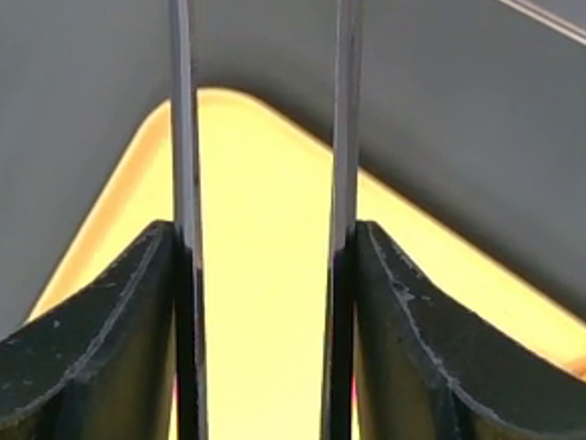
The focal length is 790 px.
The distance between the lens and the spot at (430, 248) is twenty-nine centimetres.
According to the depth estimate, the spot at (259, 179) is twenty-nine centimetres from the camera.
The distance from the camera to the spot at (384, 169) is twenty-nine centimetres.
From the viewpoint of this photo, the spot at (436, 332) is nine centimetres away.
